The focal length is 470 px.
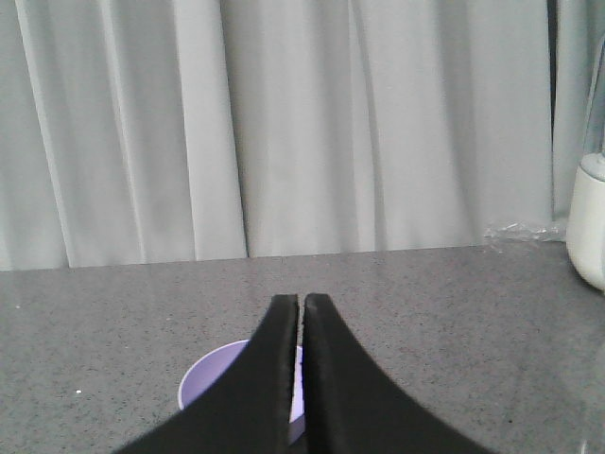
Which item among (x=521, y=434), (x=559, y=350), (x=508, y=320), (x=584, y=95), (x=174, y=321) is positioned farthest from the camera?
(x=584, y=95)

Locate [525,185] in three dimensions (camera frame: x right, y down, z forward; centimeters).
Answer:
(39.1, -4.4, 83.1)

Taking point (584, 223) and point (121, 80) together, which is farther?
point (121, 80)

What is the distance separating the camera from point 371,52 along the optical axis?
77.2 cm

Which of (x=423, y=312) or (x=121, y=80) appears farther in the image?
(x=121, y=80)

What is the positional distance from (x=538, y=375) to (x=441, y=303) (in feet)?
0.57

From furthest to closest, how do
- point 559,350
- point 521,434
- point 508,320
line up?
point 508,320
point 559,350
point 521,434

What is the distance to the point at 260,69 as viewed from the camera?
792 millimetres

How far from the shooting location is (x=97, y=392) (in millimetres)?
532

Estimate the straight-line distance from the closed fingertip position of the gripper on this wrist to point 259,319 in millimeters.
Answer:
554

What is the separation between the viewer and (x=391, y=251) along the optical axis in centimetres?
85.2

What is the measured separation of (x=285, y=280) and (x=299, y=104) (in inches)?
11.68

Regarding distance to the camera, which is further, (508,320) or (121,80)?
(121,80)

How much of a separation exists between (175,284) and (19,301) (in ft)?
0.80

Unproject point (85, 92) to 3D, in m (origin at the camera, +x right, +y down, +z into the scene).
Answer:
(-0.361, -0.198, 0.788)

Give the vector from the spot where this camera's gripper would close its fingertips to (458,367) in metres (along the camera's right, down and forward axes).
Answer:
(0.177, 0.147, 0.414)

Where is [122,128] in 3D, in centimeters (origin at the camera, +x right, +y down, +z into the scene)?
(-29.8, -13.7, 78.2)

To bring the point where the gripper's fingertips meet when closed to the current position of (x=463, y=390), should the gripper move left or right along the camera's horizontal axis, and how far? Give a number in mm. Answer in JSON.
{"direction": "right", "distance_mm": 170}

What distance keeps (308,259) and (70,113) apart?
1.548 ft

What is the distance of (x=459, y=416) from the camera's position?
46.4 cm

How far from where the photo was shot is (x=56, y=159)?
0.80 m

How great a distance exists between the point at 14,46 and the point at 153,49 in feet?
0.74

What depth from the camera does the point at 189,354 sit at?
0.59 m

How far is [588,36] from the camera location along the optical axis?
73.0cm

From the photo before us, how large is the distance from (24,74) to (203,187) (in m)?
0.34

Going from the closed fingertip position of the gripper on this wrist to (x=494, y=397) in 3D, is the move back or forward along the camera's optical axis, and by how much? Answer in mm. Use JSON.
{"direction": "forward", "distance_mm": 366}

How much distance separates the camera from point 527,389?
0.49 metres
